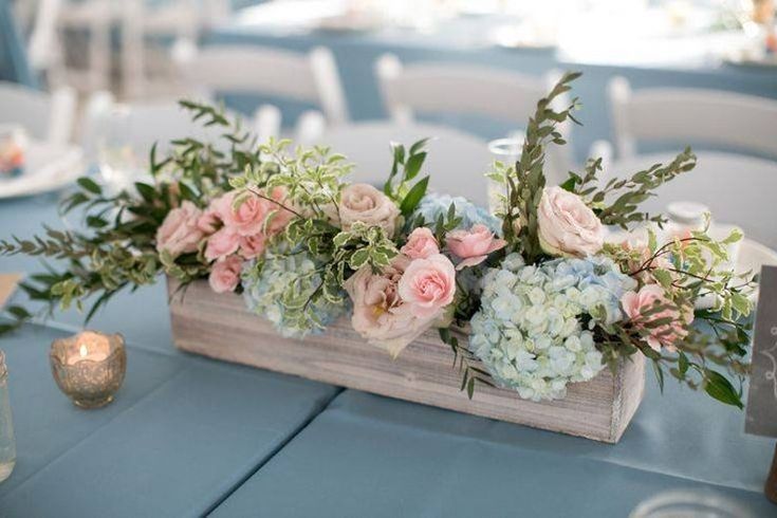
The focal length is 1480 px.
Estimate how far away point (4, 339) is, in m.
1.693
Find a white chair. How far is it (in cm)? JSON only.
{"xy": [468, 94], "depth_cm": 256.2}
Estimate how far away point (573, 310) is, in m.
1.364
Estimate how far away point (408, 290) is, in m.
1.371
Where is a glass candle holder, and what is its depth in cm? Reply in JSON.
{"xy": [89, 367], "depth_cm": 151.5}
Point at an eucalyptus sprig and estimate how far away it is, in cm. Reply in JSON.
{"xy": [534, 171], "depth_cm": 139.2}
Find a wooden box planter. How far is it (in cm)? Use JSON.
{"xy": [401, 373], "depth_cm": 151.1}
